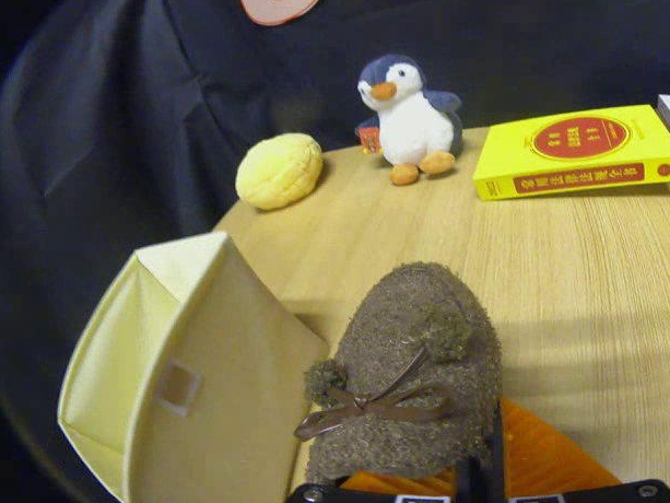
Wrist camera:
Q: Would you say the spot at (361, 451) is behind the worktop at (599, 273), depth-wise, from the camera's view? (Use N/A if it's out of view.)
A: no
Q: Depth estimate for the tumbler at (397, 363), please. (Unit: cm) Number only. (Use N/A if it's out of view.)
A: N/A
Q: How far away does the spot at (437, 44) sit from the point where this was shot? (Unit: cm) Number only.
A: 57.3
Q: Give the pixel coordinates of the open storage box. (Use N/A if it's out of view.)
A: (189, 384)
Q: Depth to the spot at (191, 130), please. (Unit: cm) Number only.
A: 97.3
